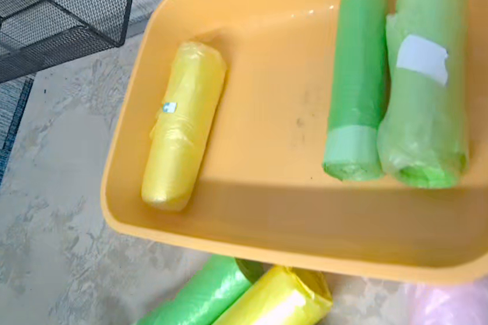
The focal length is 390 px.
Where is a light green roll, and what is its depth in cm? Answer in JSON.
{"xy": [422, 82], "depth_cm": 25.9}
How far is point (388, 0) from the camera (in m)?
0.33
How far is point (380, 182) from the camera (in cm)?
30.9
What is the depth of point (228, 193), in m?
0.38
